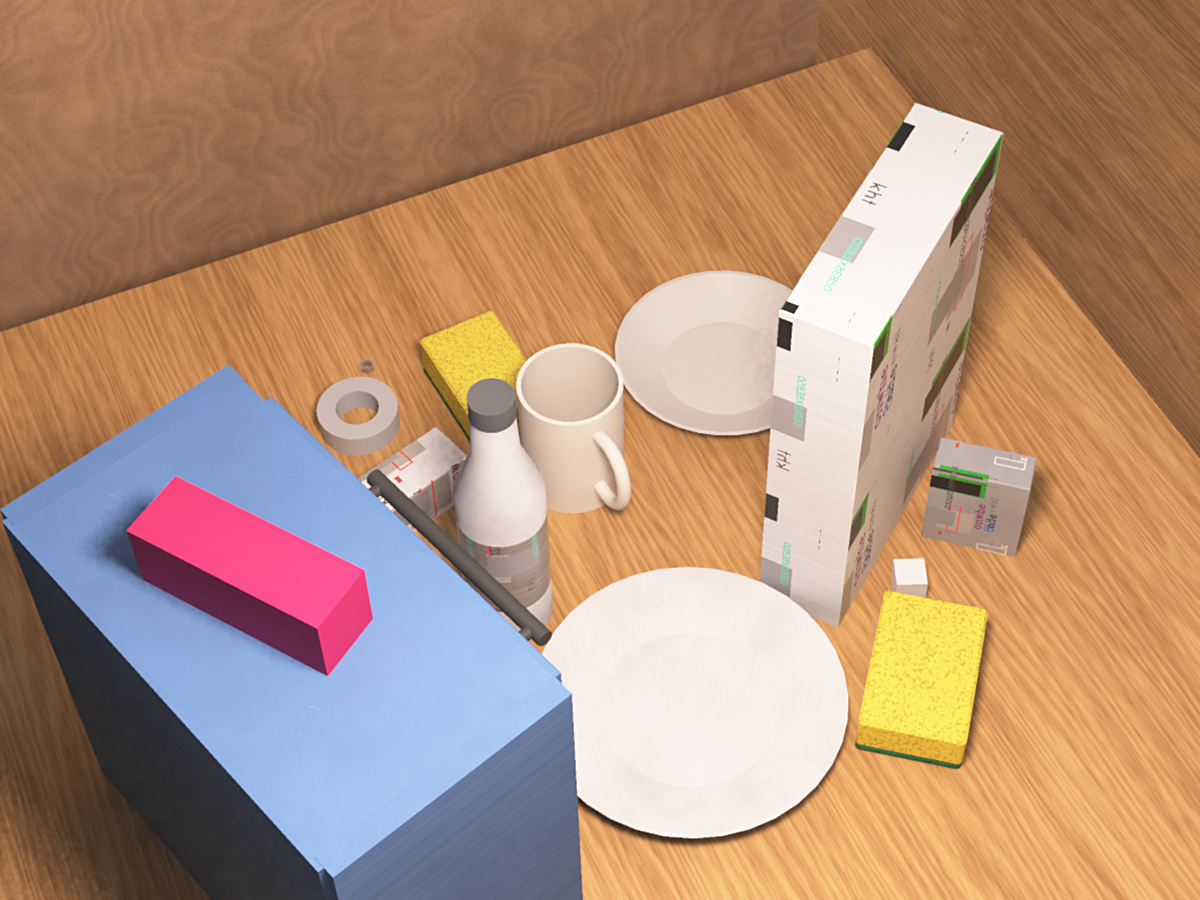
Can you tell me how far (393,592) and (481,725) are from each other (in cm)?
9.8

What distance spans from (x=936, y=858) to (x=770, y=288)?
482 millimetres

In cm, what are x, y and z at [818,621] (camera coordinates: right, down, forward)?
(15.1, 11.9, 148.5)

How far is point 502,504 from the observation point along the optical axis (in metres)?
1.36

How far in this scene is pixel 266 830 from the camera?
1.11 meters

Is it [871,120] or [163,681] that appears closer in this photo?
[163,681]

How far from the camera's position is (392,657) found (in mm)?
1141

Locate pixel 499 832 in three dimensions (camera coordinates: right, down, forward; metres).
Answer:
(-0.055, 0.208, 1.167)

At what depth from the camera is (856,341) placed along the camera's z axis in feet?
4.11

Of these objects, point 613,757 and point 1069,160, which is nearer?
point 613,757

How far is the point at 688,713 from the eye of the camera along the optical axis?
143.7 cm

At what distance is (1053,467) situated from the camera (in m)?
1.56

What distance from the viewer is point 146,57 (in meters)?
1.67

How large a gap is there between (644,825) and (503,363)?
38.6 cm

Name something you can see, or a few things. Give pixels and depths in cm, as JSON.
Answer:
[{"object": "sponge", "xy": [922, 680], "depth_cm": 141.4}, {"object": "plate", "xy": [704, 351], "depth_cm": 163.4}]

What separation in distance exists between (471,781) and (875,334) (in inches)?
14.19

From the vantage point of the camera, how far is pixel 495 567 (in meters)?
1.41
